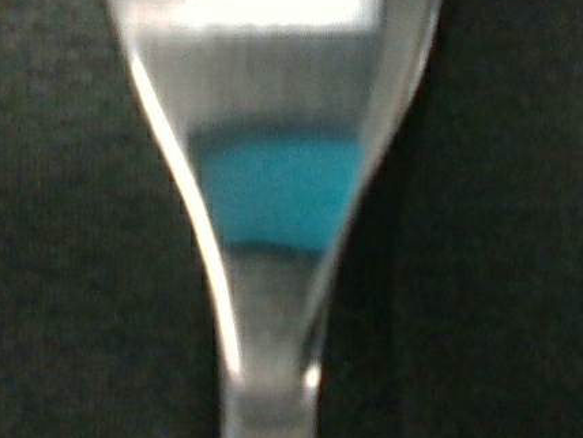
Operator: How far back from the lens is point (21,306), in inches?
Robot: 3 inches, roughly.
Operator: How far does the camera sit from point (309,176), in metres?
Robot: Roughly 0.06 metres from the viewpoint.
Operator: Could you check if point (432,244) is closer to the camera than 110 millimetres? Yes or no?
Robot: yes
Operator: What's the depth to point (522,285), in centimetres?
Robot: It's roughly 6 centimetres from the lens.
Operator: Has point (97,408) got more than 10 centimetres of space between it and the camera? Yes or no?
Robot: no
